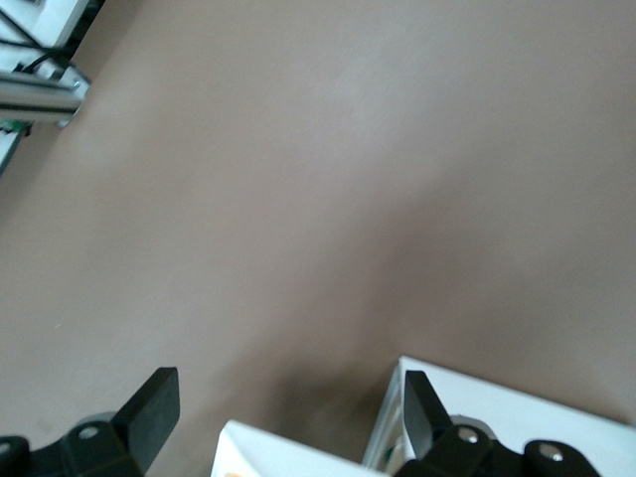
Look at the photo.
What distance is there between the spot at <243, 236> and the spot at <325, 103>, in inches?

8.2 in

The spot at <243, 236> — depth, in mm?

539 mm

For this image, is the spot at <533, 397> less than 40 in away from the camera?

yes

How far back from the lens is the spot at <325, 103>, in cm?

47.5 cm

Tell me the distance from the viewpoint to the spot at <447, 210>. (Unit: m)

0.490 m

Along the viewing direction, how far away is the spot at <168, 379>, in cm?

13.9 cm

